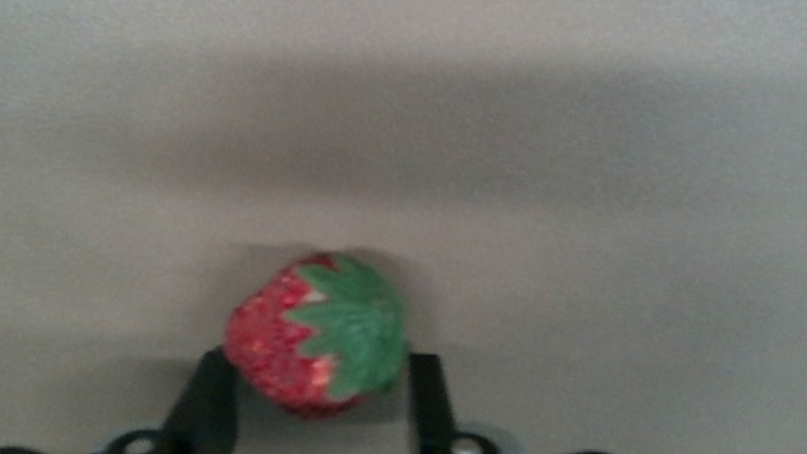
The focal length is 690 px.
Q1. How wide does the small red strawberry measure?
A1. The small red strawberry has a width of 3.4 cm.

